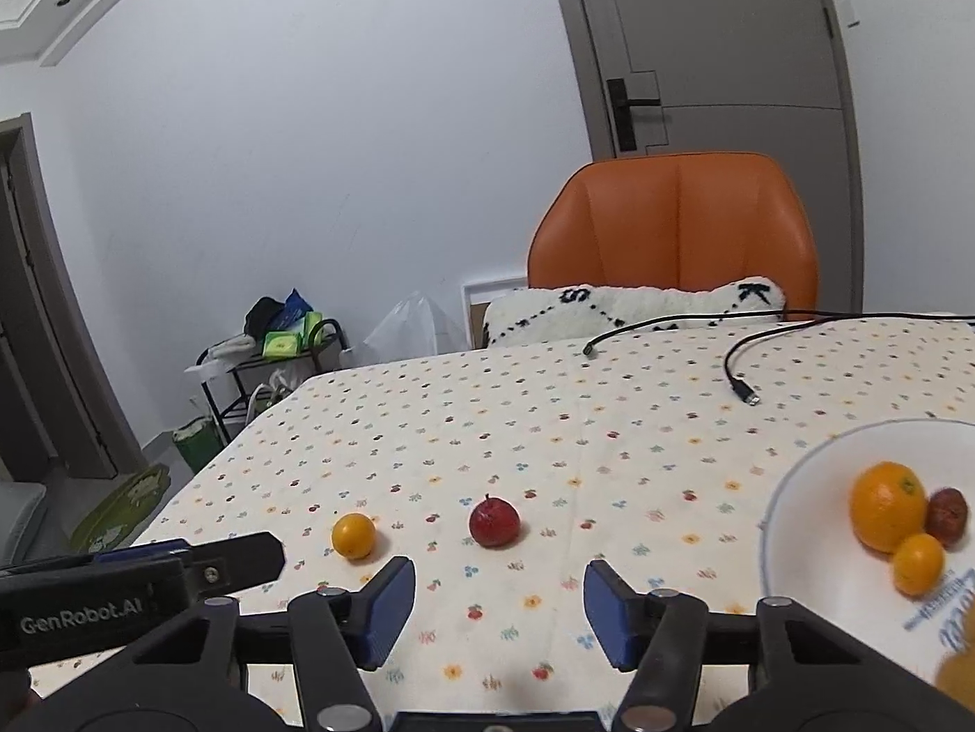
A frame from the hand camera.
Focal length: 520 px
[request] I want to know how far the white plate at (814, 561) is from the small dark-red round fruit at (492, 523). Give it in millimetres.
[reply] The white plate at (814, 561) and the small dark-red round fruit at (492, 523) are 151 mm apart.
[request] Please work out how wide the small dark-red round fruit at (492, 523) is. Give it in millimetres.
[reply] The breadth of the small dark-red round fruit at (492, 523) is about 25 mm.
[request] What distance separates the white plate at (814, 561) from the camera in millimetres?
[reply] The range from the camera to the white plate at (814, 561) is 179 mm.
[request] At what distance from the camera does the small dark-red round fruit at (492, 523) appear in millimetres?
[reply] The depth at the small dark-red round fruit at (492, 523) is 254 mm.
